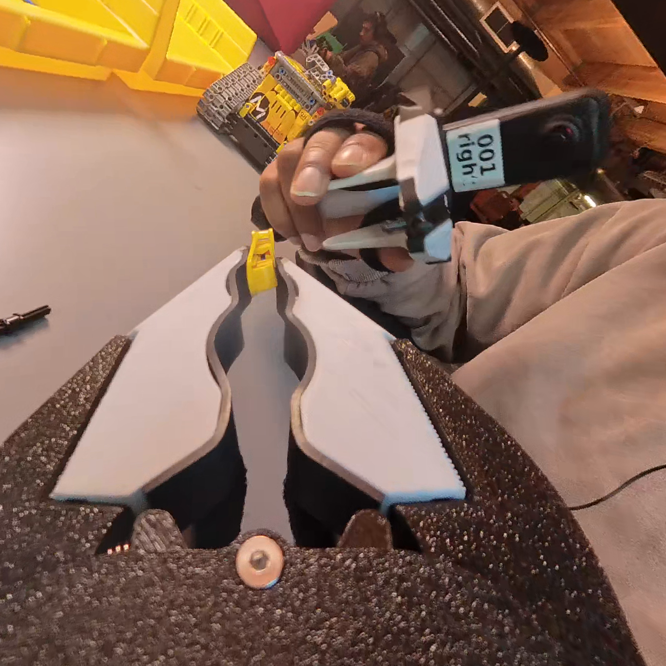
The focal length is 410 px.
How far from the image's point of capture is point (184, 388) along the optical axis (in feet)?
0.263

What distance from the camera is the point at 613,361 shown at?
29.4cm

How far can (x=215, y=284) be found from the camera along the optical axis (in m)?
0.109

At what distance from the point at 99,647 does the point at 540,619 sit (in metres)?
0.052

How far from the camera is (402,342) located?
9.9cm

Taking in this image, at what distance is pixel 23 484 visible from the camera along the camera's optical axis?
0.197 feet

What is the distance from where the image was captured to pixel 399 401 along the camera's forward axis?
8.5 cm

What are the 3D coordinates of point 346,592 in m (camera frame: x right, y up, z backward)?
(0.001, -0.031, -0.053)

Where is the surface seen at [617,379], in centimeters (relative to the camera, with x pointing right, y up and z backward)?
(16.7, -2.6, -28.3)

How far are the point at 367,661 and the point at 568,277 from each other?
410 mm

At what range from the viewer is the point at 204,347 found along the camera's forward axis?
90 millimetres

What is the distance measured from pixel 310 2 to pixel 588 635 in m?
1.080

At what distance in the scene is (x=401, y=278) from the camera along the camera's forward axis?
38.5 cm

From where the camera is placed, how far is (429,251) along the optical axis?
0.156 meters

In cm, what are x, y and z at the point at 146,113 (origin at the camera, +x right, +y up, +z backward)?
(-18.6, 21.7, -36.9)

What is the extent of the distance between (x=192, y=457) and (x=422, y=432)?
0.041m
